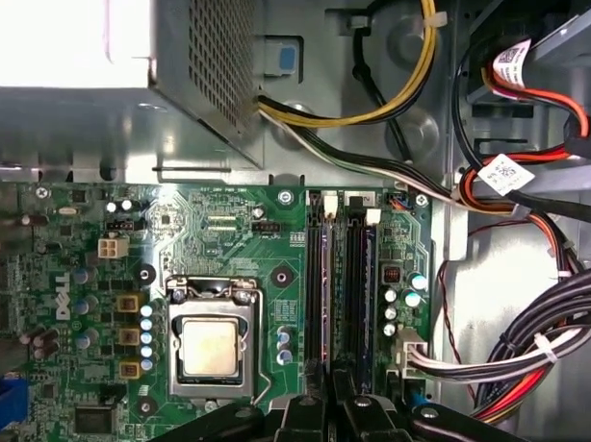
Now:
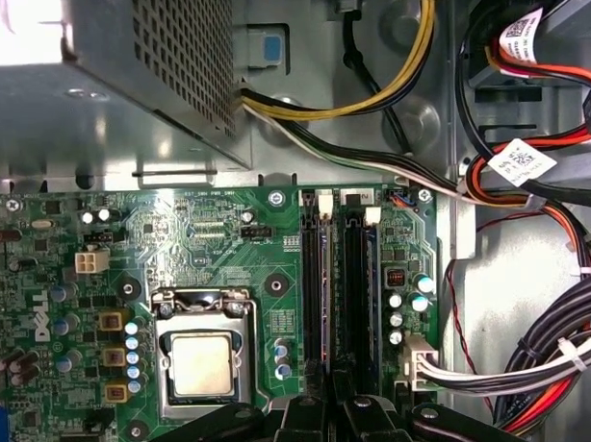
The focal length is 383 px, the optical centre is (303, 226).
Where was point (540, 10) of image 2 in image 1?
[529, 41]
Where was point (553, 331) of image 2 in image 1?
[531, 327]
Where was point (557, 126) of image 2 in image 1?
[547, 141]
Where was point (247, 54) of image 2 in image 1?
[264, 62]
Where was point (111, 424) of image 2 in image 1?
[123, 398]
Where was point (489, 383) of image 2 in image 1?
[472, 372]
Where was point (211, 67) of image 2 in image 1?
[236, 78]
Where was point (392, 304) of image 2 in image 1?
[387, 298]
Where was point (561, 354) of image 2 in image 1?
[536, 347]
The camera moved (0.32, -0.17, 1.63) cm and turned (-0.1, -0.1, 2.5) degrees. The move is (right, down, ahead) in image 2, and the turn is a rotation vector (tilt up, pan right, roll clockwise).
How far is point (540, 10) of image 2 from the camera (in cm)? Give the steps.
Same point in image 1: (529, 41)
Lens distortion: small
Without the rotation = (529, 41) rotated by (0.1, 0.1, -2.5) degrees = (522, 30)
Disparity in y = 30 - 10 = 20 px
Pixels from centre = 30 - 226 = -196 px
Depth = (focal length · move down - pixels from centre · move ahead) / disparity = (383 · (-0.17) - (-196) · 1.63) / 20 = (-65.11 - (-319.48)) / 20 = 254.37 / 20 = 12.7 cm
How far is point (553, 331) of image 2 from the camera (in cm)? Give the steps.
Same point in image 1: (531, 327)
Lens distortion: small
Without the rotation = (531, 327) rotated by (0.1, 0.1, -2.5) degrees = (536, 316)
Disparity in x = 536 - 553 = -17 px
Pixels from centre = 536 - 303 = 233 px
Depth = (focal length · move right - pixels from centre · move ahead) / disparity = (383 · 0.32 - 233 · 1.63) / (-17) = (122.56 - 379.79) / (-17) = -257.23 / (-17) = 15.1 cm
